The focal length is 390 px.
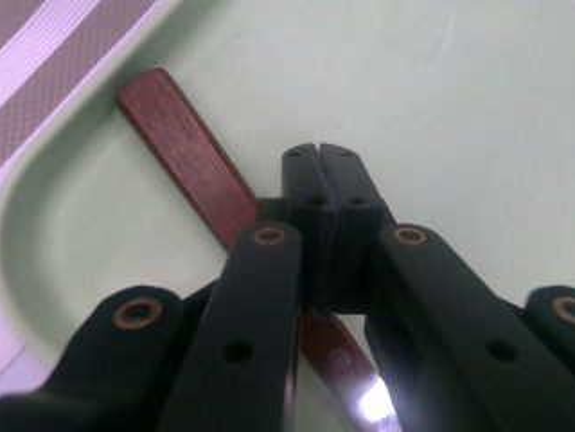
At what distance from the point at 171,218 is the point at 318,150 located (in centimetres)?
4.6

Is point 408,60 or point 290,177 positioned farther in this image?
point 408,60

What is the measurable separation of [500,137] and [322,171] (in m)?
0.07

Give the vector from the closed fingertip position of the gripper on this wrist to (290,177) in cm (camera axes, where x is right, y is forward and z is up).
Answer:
(-0.5, -1.7, 0.4)

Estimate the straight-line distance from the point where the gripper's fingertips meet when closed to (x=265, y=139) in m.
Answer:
0.02

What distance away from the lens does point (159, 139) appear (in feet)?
0.34

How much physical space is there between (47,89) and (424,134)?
11.1cm

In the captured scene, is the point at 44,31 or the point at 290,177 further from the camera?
the point at 44,31

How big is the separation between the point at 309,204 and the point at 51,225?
0.235ft

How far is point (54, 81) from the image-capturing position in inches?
4.37

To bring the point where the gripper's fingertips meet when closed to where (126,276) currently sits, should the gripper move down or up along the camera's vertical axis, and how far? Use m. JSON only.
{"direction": "down", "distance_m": 0.021}

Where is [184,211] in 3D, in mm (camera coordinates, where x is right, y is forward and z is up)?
(-29, 109, 1)

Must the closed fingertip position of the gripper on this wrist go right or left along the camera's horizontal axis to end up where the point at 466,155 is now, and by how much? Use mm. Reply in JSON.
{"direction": "right", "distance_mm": 49}

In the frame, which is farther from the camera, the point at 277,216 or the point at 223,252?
the point at 223,252

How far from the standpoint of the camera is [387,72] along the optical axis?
11.8 cm

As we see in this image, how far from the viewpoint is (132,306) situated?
2.49 inches

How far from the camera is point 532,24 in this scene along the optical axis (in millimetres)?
124

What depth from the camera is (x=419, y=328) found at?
61mm

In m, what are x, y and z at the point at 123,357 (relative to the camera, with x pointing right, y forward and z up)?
(-0.023, 0.054, -0.020)

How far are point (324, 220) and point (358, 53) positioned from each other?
0.06 metres

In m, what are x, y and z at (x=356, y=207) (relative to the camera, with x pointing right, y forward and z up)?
(0.014, 0.080, 0.002)

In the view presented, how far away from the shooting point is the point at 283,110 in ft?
0.37

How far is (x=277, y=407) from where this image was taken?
4.5 cm

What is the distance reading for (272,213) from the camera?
0.291 ft

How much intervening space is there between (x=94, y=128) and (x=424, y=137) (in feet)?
0.31
